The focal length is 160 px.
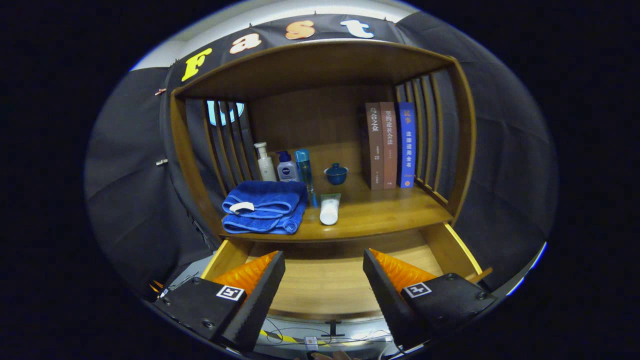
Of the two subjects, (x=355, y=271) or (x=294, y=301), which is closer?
(x=294, y=301)

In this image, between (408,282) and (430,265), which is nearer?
(408,282)

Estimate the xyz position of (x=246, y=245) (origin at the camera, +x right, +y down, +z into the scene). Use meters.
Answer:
(-0.217, 0.192, 0.400)

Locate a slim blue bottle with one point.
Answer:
(305, 173)

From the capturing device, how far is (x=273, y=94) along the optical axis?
1.487ft

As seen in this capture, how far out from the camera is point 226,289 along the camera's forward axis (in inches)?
2.40

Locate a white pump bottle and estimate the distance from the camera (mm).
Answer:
(264, 162), 460 mm

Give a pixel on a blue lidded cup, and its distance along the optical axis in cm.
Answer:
(336, 174), 47.5 cm

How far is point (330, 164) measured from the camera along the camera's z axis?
591 mm

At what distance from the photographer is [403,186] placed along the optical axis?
43.4 cm

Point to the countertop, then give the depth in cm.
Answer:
(380,212), 34.3 cm

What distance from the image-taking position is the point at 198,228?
1.01 metres

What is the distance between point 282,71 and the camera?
0.26 m

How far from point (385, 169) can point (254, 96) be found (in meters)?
0.48

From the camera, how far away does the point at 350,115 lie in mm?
503

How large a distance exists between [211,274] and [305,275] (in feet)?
0.72

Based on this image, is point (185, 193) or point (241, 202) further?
point (185, 193)

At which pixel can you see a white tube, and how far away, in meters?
[329, 210], 0.326 meters

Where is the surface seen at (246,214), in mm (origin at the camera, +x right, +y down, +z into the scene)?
(-163, 68, 315)

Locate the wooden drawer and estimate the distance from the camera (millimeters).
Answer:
(450, 250), 244 millimeters

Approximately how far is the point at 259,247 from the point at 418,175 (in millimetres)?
534

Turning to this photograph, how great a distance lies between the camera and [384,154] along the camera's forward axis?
1.305 feet

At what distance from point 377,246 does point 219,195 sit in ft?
3.58
